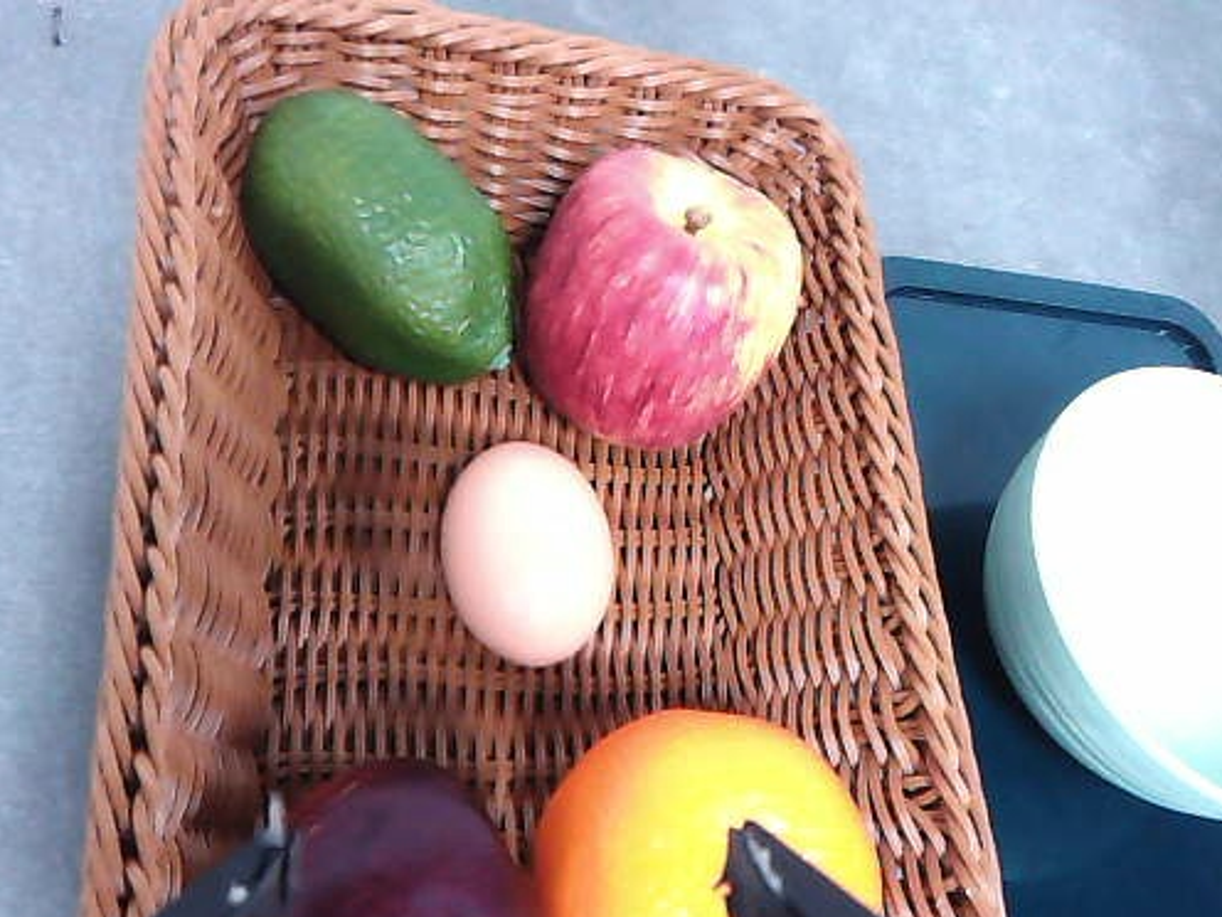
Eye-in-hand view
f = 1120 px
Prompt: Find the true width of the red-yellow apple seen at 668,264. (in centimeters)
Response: 6.6 centimeters.

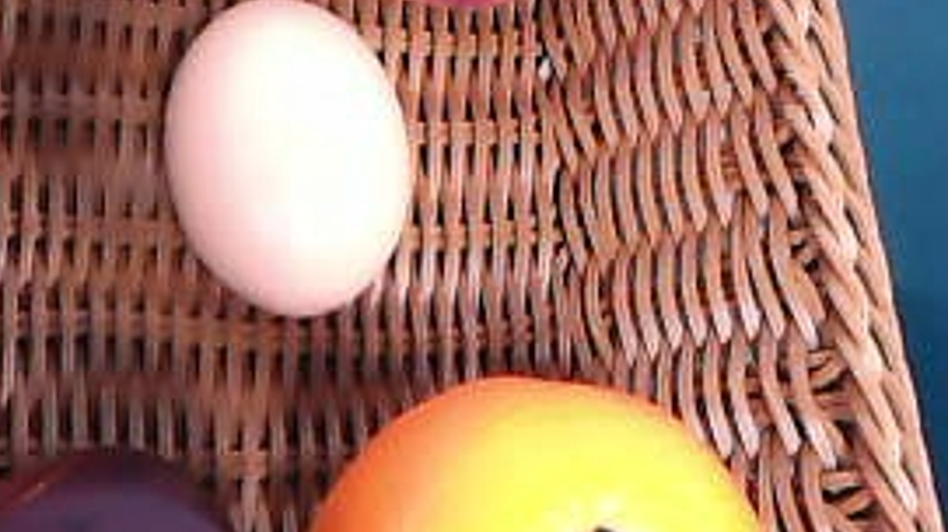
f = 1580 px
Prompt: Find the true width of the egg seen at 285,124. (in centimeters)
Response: 4.2 centimeters.

